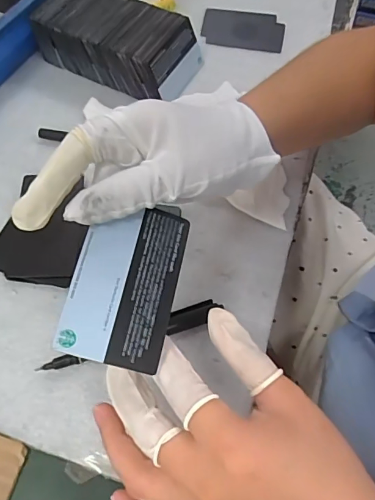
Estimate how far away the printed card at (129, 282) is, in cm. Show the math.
Edge pixels: (145, 209), (104, 364)
True size ≈ 8.3 cm
Size in the image = √((145 − 104)² + (364 − 209)²) = 160 px
Focal length ≈ 440 px
Distance = focal length × true size ÷ size in the image = 440 × 8.3 ÷ 160 = 22.8 cm
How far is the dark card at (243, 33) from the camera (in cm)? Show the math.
Edge pixels: (202, 25), (284, 35)
True size ≈ 9.8 cm
Size in the image = √((284 − 202)² + (35 − 25)²) = 83 px
Distance = focal length × true size ÷ size in the image = 440 × 9.8 ÷ 83 = 52.0 cm
